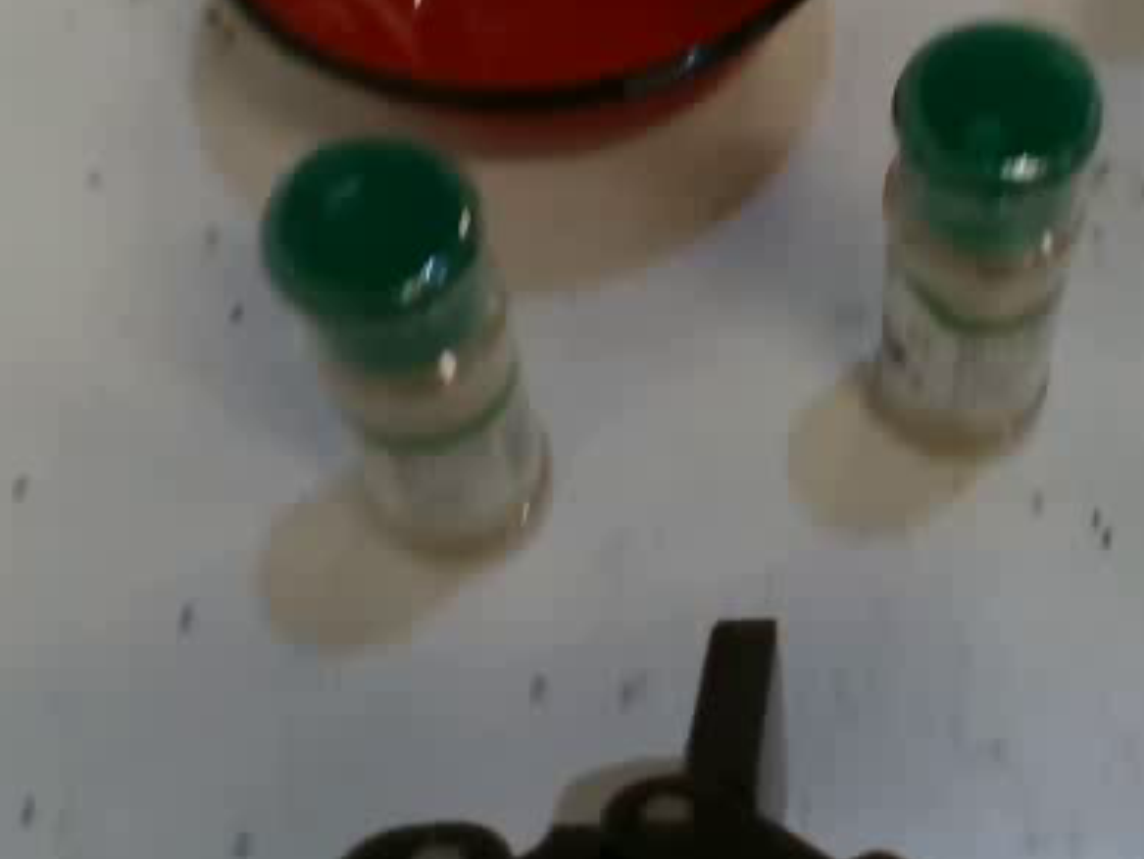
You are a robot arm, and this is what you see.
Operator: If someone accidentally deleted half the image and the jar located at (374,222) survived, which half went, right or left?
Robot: right
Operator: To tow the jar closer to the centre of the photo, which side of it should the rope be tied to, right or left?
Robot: right
